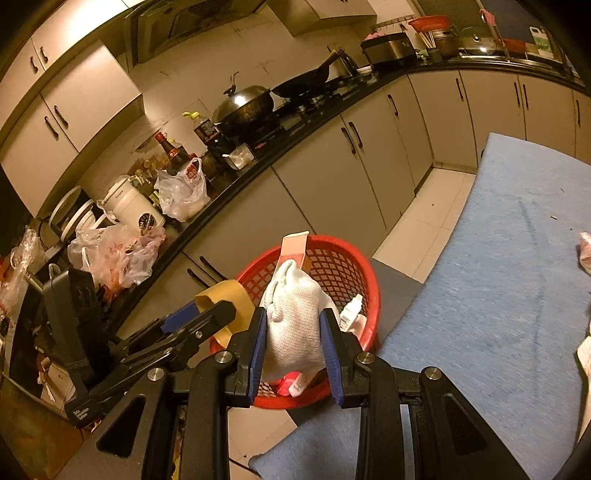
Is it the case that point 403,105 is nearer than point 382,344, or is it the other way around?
point 382,344

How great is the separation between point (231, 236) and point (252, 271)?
422 millimetres

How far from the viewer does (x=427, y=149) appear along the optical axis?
1.238m

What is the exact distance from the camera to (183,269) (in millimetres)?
646

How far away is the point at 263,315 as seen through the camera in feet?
0.355

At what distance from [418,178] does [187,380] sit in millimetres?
1579

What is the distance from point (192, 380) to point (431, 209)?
57.74 inches

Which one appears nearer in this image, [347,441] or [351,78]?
[347,441]

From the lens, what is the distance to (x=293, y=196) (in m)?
0.784

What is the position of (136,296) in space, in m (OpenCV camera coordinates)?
(-0.476, 0.130, 0.570)

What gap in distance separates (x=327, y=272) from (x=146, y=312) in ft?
2.040

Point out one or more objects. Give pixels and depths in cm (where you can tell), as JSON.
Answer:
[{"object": "white knitted glove", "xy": [296, 321], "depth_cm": 10.6}, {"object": "gold cup", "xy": [227, 295], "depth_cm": 18.3}, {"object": "blue cloth", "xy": [499, 277]}]

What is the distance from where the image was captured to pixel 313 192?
829 mm

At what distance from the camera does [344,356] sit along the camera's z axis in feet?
0.256

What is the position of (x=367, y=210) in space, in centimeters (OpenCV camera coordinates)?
(37.1, -21.5, 104.3)

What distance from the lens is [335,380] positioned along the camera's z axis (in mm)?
73

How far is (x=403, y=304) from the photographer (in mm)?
327

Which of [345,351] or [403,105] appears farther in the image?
[403,105]
